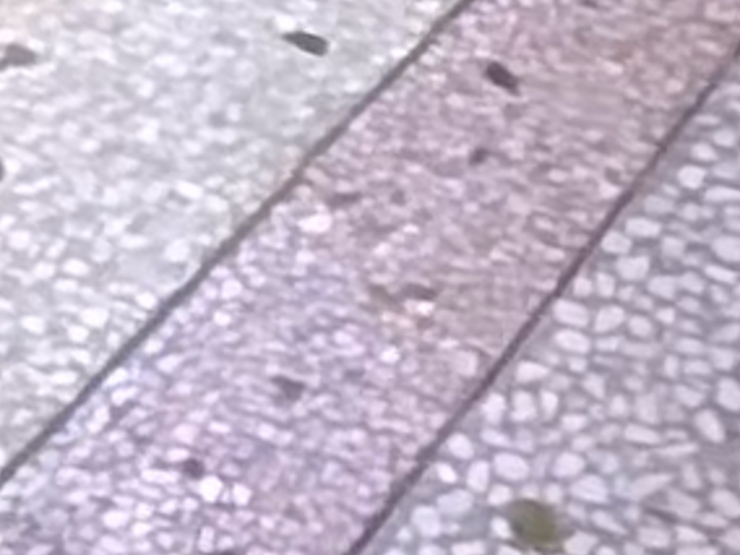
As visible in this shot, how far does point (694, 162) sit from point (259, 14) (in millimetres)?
310

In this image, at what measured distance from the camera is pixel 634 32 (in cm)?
127.8

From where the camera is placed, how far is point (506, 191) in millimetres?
1156

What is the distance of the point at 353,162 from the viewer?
116.4cm

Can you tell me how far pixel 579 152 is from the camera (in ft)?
3.907

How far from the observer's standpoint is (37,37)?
1236 millimetres

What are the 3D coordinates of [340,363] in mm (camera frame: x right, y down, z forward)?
(-17, 49, 1058)

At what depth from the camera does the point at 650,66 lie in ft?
4.105

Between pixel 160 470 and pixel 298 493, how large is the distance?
0.246 feet

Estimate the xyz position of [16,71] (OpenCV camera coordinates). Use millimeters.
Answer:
(-229, -134, 1207)

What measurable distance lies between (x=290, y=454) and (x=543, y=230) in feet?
0.748

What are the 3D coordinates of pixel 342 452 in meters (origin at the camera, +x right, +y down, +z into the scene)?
(-0.015, 0.095, 1.019)

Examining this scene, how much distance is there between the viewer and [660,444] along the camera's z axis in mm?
1034

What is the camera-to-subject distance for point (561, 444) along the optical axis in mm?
1032

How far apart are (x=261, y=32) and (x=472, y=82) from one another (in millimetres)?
145

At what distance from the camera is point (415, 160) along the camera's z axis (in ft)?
3.847

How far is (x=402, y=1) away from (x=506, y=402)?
1.168 ft
